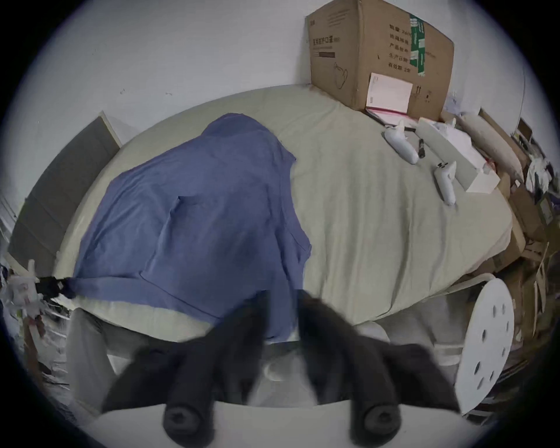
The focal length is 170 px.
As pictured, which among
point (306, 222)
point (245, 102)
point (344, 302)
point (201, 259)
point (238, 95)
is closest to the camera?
point (344, 302)

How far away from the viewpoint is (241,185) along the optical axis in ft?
0.856

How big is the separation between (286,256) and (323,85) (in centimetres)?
91.7

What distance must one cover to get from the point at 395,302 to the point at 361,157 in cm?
28.0

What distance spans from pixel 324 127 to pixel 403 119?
37.4 cm

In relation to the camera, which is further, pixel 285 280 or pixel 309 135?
pixel 309 135

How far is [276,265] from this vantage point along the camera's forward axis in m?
0.191

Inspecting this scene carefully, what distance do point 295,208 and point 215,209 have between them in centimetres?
12.1

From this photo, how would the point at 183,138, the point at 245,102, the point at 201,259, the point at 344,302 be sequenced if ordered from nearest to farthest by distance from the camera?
the point at 344,302 → the point at 201,259 → the point at 183,138 → the point at 245,102

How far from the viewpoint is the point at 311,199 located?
25.1 cm

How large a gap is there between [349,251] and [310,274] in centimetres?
6.0

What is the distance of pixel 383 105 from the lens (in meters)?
0.447

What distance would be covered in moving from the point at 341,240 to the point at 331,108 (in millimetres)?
523

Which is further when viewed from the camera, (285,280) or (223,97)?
(223,97)

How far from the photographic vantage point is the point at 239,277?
186 millimetres

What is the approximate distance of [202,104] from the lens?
0.784 m

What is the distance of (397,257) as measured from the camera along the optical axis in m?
0.186

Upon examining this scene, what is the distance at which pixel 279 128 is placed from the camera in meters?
0.396

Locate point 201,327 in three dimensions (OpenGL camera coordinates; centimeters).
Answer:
(-9.8, -12.9, -16.7)

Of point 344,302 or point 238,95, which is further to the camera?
point 238,95

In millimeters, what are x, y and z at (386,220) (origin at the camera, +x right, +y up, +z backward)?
(162, 7, -218)

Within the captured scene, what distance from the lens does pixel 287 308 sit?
165mm

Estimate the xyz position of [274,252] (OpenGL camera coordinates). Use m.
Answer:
(-0.007, -0.034, -0.199)
